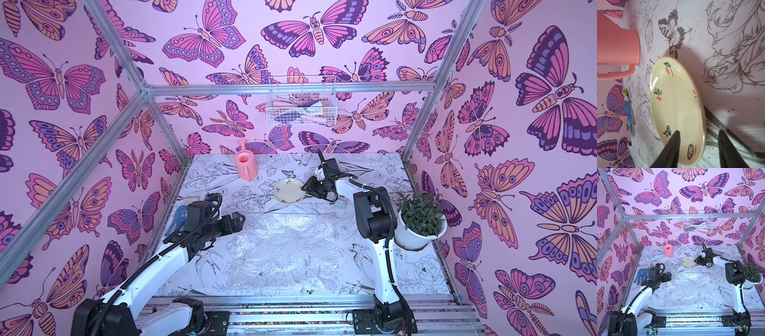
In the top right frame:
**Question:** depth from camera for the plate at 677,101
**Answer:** ~15.7 centimetres

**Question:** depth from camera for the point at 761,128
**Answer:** ~6.6 centimetres

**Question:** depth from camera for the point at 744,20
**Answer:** ~6.8 centimetres

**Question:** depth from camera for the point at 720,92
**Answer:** ~9.5 centimetres

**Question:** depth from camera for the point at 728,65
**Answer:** ~8.4 centimetres

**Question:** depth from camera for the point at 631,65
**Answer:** ~30.3 centimetres

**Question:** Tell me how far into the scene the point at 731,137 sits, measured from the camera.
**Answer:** ~8.9 centimetres

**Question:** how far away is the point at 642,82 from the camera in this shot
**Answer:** ~30.8 centimetres

